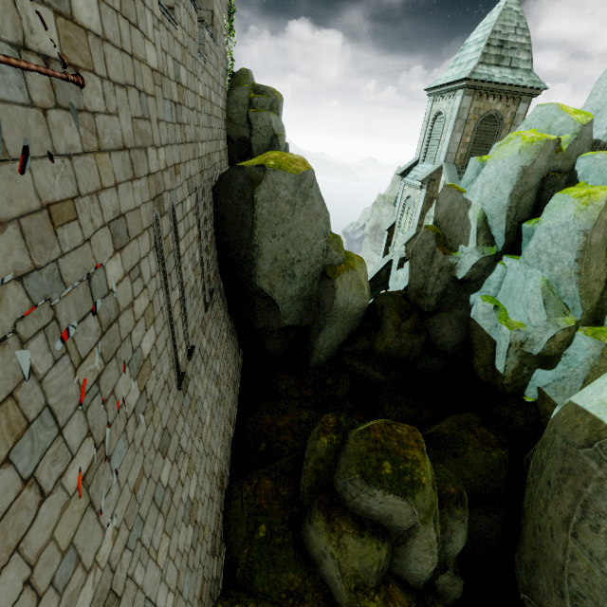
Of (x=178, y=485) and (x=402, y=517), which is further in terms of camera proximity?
(x=402, y=517)

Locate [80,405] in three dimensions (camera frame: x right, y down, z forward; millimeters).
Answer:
(-2198, 1003, 2986)

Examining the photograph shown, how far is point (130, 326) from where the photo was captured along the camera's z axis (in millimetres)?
4055

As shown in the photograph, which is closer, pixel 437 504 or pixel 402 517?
pixel 402 517

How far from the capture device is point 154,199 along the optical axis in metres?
4.81

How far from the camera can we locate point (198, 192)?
802 cm

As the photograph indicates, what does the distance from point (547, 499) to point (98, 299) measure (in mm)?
8965

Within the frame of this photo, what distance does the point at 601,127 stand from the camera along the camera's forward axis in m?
11.0

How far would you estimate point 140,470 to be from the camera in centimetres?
455

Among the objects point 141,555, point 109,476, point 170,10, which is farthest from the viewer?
point 170,10

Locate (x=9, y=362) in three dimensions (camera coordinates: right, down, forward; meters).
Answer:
(-2.06, 0.41, 2.12)

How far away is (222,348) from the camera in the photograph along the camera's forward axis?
432 inches

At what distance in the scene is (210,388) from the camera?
8812mm

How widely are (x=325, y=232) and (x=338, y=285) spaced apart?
78.5 inches

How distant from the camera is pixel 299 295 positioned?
11.4 m

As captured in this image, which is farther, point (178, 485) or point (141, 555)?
point (178, 485)

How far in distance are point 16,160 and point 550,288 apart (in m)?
12.5

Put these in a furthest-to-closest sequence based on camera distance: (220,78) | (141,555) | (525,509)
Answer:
(220,78)
(525,509)
(141,555)

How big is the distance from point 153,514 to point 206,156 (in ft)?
28.7

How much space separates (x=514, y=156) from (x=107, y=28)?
36.8 feet

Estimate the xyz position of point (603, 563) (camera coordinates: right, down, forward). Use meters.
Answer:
(5.11, 4.43, 5.16)

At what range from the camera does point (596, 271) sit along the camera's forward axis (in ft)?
30.2

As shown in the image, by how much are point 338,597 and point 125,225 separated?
8553mm
